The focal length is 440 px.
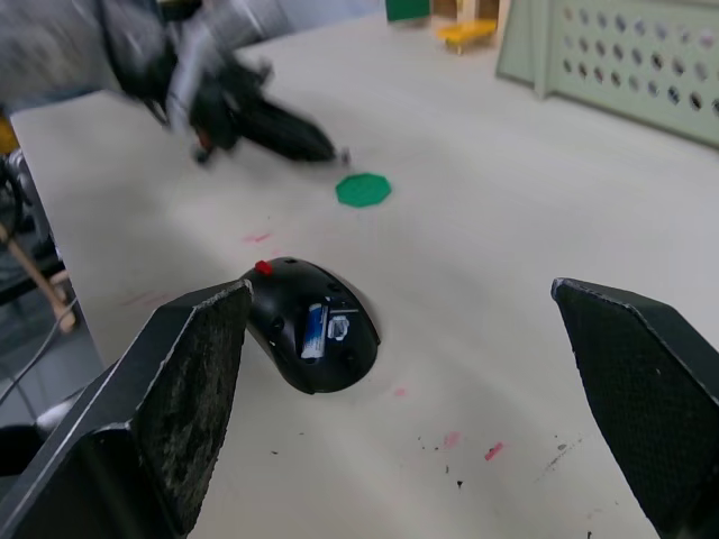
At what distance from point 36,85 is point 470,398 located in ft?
1.152

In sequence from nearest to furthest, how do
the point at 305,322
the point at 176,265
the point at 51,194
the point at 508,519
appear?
the point at 508,519, the point at 305,322, the point at 176,265, the point at 51,194

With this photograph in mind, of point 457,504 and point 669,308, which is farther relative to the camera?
point 457,504

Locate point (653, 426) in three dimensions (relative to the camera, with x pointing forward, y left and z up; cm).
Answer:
(6.9, -4.9, -2.6)

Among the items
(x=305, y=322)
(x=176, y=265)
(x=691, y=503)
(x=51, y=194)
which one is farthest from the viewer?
(x=51, y=194)

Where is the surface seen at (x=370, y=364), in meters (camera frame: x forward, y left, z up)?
(0.243, -0.009, -0.054)

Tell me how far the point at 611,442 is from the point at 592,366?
0.047ft

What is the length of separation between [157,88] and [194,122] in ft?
0.127

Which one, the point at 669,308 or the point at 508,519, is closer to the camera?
the point at 669,308

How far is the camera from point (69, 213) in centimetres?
40.8

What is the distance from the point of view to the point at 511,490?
18.9 centimetres

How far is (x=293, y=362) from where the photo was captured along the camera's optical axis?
23.5 cm

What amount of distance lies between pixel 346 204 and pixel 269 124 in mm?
89

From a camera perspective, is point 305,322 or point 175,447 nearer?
point 175,447

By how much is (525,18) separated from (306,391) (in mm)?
449

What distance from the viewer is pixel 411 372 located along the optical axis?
0.241m

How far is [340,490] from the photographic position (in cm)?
19.7

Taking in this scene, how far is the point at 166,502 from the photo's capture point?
6.0 cm

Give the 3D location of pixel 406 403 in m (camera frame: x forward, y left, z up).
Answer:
(0.227, -0.027, -0.071)

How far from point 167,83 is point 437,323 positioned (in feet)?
0.837

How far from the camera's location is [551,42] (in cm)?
44.1

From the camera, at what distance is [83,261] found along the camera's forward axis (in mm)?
350

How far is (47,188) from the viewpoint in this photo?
17.84 inches
